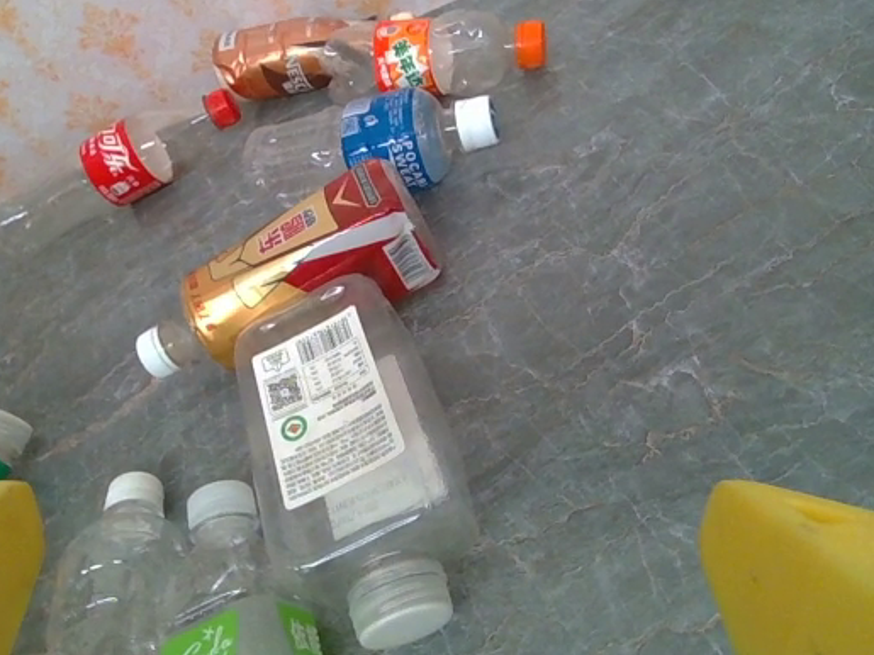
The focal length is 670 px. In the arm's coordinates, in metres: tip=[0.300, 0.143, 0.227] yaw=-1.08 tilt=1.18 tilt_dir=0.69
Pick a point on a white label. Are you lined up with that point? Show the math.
White label: at (333, 430)
Spot straight below the gripper: below the picture
Error right in the picture ≈ -0.095 m
Error up in the picture ≈ 0.098 m
Picture right, in the arm's axes = (cos(yaw), sin(yaw)) = (cos(-1.08), sin(-1.08)) = (0.471, -0.882)
Picture up, in the arm's axes = (-sin(yaw), cos(yaw)) = (0.882, 0.471)
Move = error right · picture right + error up · picture up = -0.095 · (0.471, -0.882) + 0.098 · (0.882, 0.471) = (0.042, 0.130) m
New position = tip + move = (0.300, 0.143) + (0.042, 0.130) = (0.342, 0.273) m
Distance to move = √(0.042² + 0.130²) = 0.137 m
Lined up (within 0.02 m)? 0.137 ≥ 0.02, so no
